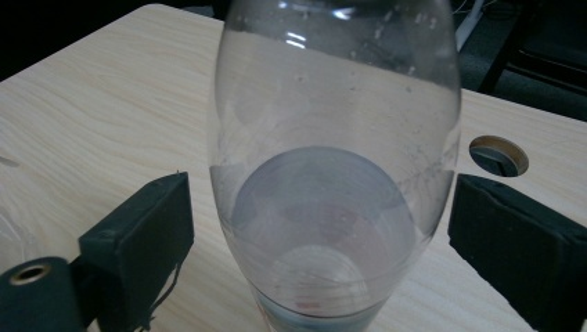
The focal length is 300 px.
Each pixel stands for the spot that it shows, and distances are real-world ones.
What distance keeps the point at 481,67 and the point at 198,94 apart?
1.437 metres

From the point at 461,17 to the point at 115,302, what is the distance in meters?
1.998

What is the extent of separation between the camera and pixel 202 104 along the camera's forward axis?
1.105 ft

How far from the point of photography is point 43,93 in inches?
14.27

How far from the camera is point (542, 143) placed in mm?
283

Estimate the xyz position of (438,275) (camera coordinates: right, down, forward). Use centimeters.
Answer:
(10.3, 7.8, 21.2)

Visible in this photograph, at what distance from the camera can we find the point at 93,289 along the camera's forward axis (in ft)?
0.204

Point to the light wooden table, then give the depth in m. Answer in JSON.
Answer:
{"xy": [89, 118], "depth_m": 0.331}

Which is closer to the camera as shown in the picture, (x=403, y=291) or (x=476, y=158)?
(x=403, y=291)

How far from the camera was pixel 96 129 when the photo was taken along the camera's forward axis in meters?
0.320

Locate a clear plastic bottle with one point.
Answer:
(332, 172)

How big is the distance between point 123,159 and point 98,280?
10.29 inches

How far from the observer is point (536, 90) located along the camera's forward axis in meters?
1.235

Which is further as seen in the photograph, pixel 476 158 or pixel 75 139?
pixel 75 139

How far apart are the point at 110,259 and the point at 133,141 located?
277mm

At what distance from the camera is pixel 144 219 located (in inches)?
2.77

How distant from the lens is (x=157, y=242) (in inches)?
2.99

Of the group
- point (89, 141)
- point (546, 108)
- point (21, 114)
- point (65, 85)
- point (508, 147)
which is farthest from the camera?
point (546, 108)

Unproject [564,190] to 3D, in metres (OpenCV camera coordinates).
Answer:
(0.228, 0.021, 0.251)
